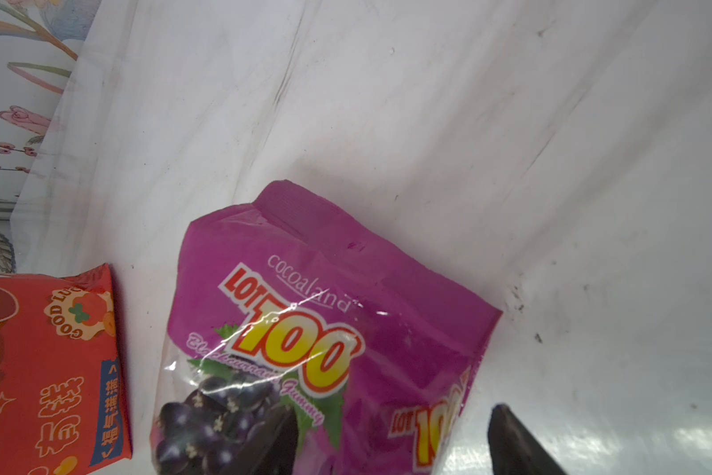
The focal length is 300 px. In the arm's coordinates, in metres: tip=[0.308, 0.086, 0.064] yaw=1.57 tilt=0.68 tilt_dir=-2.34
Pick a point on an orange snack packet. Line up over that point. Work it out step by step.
Orange snack packet: pixel (51, 396)
Where the gripper would land: (399, 419)
Error right in the image ≈ -0.350 m
Error up in the image ≈ -0.073 m, ignoring height (the point only appears above the landing spot because of the viewpoint)
Image right, in the arm's axes = (cos(yaw), sin(yaw)) = (cos(1.57), sin(1.57)) = (0.001, 1.000)
Image up, in the arm's axes = (-sin(yaw), cos(yaw)) = (-1.000, 0.001)
Move = error right * image right + error up * image up = -0.350 * (0.001, 1.000) + (-0.073) * (-1.000, 0.001) = (0.073, -0.350) m
Goal = tip + move = (0.308, 0.086) + (0.073, -0.350) = (0.381, -0.264) m
Distance to move = sqrt(0.073^2 + (-0.350)^2) = 0.358 m
Already lined up (within 0.02 m)? 0.358 >= 0.02, so no
